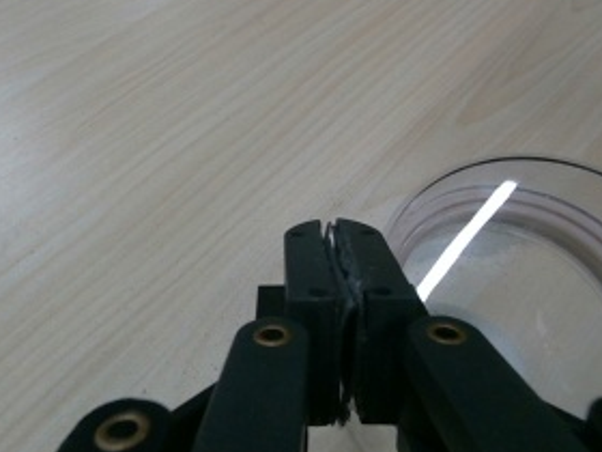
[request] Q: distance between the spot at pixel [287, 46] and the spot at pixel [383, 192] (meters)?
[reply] ~0.131 m
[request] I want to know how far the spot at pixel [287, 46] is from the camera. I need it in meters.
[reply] ~0.313 m
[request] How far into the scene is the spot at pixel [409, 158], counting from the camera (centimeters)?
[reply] ~26.3 cm
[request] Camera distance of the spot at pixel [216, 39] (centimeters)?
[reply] ~31.7 cm
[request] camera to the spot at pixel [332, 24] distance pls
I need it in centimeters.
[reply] ~32.3 cm
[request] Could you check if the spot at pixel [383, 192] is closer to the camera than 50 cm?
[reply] Yes
